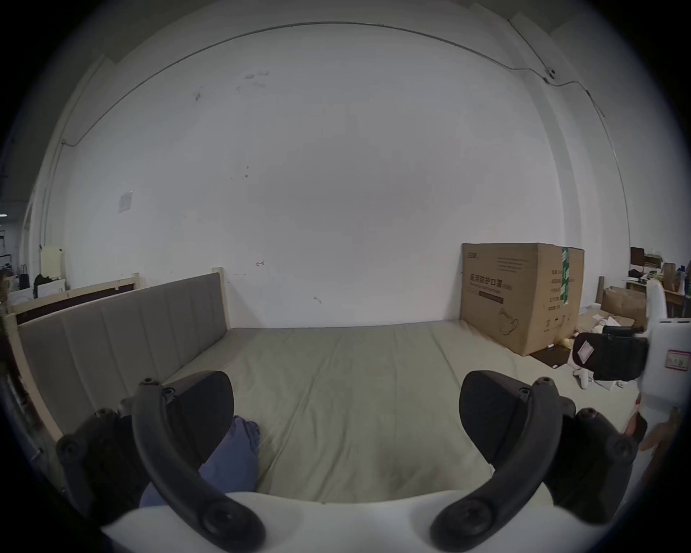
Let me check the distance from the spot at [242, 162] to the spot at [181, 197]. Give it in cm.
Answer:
51.1 cm
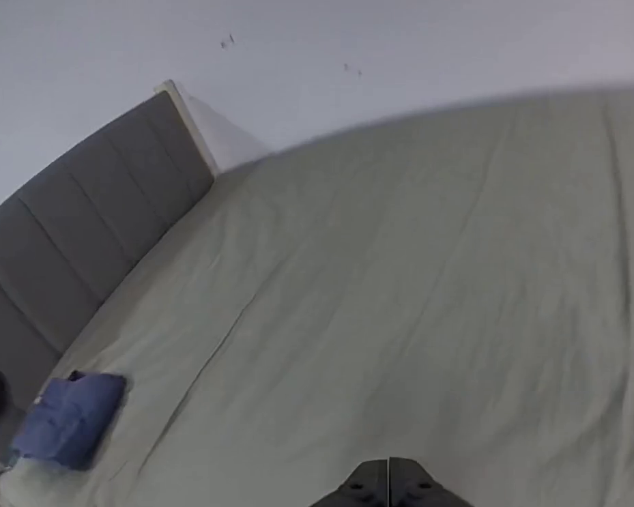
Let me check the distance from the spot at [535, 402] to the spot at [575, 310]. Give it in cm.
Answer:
11.7 cm
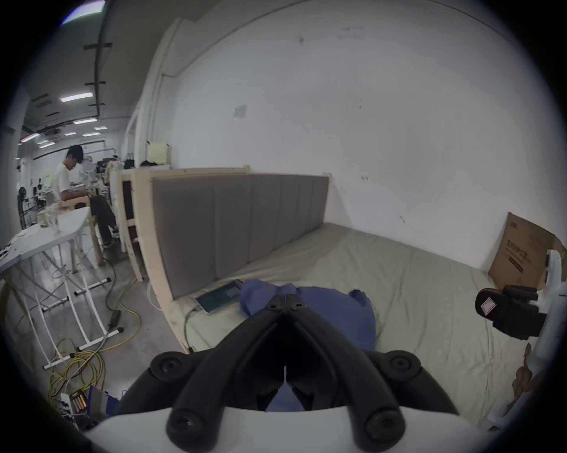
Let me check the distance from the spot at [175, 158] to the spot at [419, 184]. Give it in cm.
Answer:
376.3 cm
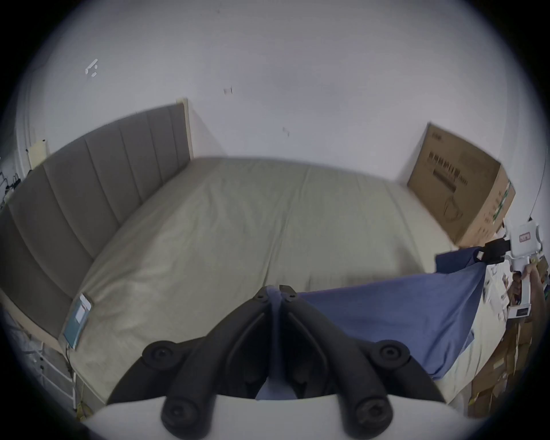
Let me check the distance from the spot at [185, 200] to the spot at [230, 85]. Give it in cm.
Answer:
65.7 cm
